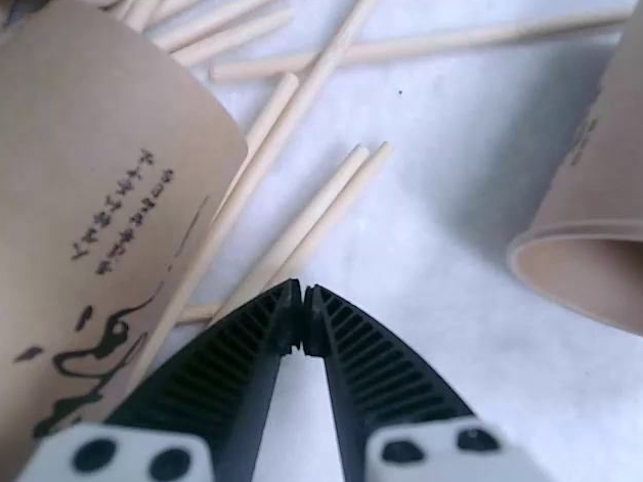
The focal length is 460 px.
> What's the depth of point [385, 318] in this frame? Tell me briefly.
It's roughly 5.5 in from the lens.
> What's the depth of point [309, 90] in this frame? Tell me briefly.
It's 5.6 in away.
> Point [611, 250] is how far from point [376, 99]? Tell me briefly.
About 3.2 in.
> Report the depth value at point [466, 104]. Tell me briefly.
Looks like 5.7 in.
